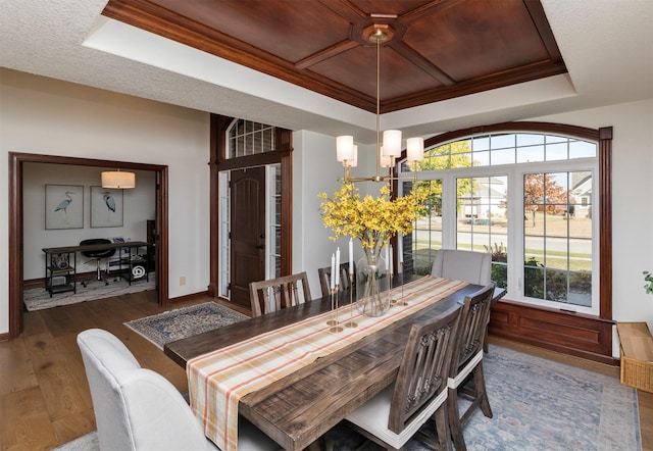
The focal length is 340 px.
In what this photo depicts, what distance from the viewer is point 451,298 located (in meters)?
2.65

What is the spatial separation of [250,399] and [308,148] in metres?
3.13

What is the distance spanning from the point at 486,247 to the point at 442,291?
53.9 inches

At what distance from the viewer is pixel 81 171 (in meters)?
6.80

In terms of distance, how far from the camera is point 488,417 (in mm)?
2344

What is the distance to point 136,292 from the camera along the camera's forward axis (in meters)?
5.75

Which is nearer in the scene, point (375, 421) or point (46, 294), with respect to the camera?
point (375, 421)

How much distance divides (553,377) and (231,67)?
144 inches

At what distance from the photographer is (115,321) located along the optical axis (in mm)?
4289

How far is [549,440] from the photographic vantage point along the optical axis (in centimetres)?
214

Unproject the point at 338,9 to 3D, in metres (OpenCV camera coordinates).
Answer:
(0.07, -1.29, 2.04)

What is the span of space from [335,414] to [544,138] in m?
3.50

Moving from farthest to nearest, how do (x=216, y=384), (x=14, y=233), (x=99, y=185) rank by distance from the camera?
(x=99, y=185) > (x=14, y=233) > (x=216, y=384)

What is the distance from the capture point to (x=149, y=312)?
4.64 m

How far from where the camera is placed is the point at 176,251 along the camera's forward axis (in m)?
5.16

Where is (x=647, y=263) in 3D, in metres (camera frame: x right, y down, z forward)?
(2.79, 0.33, 2.95)

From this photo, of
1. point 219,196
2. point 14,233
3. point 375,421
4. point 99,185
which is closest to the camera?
point 375,421

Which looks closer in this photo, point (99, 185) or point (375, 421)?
point (375, 421)

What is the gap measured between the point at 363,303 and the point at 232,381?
1.06 meters

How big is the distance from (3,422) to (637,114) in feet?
17.7

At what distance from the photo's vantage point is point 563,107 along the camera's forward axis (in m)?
3.09

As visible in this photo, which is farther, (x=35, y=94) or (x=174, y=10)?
(x=35, y=94)

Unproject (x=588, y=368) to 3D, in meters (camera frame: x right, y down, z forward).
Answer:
(2.36, 1.29, 3.07)
